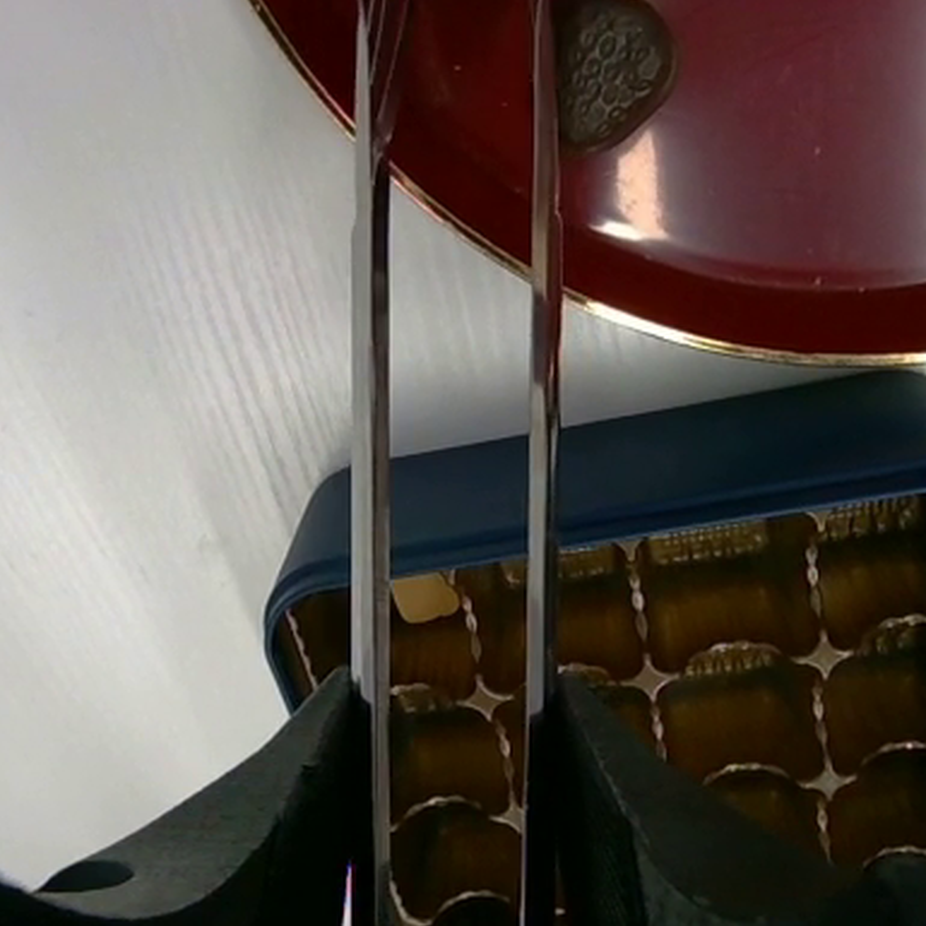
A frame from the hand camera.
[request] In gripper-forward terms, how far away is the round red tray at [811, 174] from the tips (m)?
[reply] 0.127
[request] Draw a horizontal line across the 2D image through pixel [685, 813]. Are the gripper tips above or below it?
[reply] above
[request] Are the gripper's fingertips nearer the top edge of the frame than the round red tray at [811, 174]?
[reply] no
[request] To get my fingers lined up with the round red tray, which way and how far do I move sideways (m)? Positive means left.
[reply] -0.082
